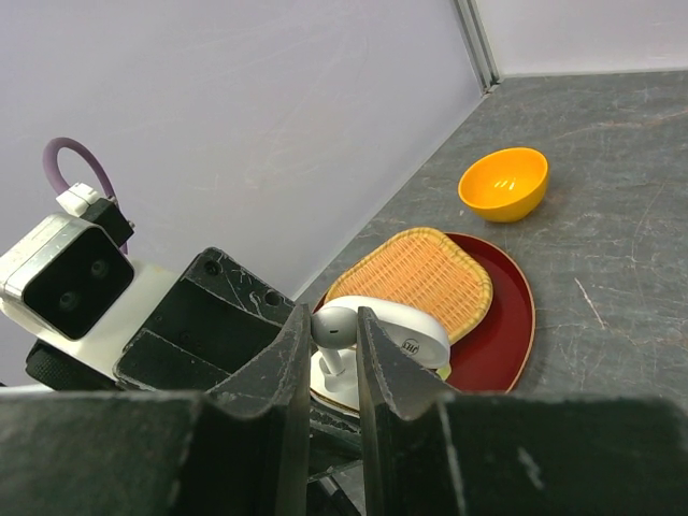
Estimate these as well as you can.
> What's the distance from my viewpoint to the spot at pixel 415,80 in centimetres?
77.7 cm.
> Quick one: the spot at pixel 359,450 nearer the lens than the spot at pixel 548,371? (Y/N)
Y.
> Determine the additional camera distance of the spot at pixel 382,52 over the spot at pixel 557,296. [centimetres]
26.8 cm.
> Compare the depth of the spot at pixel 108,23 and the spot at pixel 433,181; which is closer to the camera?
The spot at pixel 108,23.
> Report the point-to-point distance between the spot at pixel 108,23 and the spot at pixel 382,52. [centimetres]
42.0 cm.
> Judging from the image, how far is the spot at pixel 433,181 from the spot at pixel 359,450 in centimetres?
59.4 cm.
